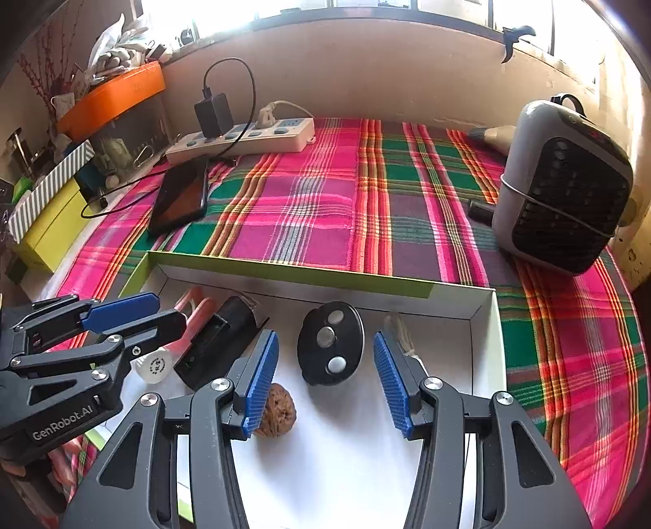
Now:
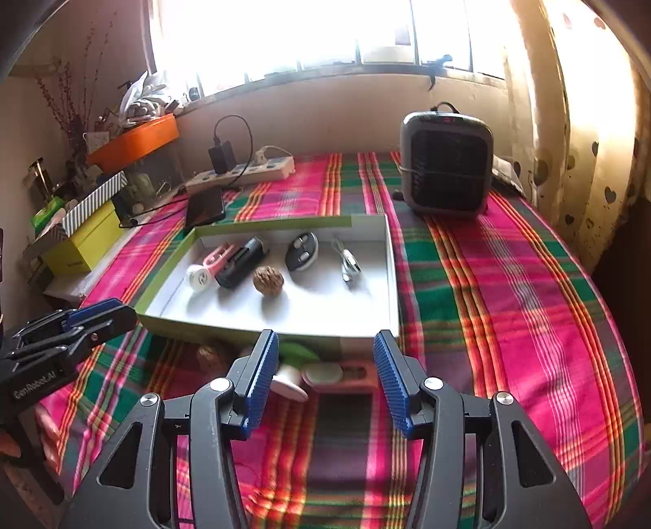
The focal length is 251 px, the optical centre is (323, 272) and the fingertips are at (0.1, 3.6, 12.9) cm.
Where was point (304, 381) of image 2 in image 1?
out of view
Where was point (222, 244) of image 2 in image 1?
[192, 289]
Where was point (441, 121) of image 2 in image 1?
[586, 133]
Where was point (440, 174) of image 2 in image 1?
[560, 213]
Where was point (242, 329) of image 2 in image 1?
out of view
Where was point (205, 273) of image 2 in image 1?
[161, 357]
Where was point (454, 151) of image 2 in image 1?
[588, 185]
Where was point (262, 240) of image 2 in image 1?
[254, 303]
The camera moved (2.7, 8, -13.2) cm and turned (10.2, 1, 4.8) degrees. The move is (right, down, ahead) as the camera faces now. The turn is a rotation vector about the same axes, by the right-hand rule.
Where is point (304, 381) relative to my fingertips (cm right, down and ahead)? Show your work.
Match in image 1: out of view, so can't triangulate
Depth by eye ≈ 14.9 cm
Right of the camera ≈ -1.2 cm
Down from the camera ≈ 7.0 cm
From the fingertips = (right, down, depth) − fingertips = (-1.2, 7.0, 14.9) − (0.1, 3.6, 12.9) = (-1.3, 3.4, 2.0) cm
Between the fingers? no
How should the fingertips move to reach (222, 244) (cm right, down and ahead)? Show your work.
Match in image 1: (192, 289)
Lens distortion: large, but it has little effect on this depth
Without the rotation = (192, 289) rotated by (-10.2, -1, -4.8) degrees = (186, 347)
Disparity in y = 347 − 244 = 103 px
Pixels from centre = 347 − 272 = 75 px
Depth = (focal length × move down − pixels from centre × move ahead) ÷ disparity = (251 × 8 − 75 × (-13.2)) ÷ 103 = (2008 − (-990)) ÷ 103 = 2998 ÷ 103 = 29.1 cm
Right of the camera ≈ -12.5 cm
Down from the camera ≈ -3.5 cm
From the fingertips = (right, down, depth) − fingertips = (-12.5, -3.5, 29.1) − (0.1, 3.6, 12.9) = (-12.6, -7.1, 16.2) cm
Between the fingers? no
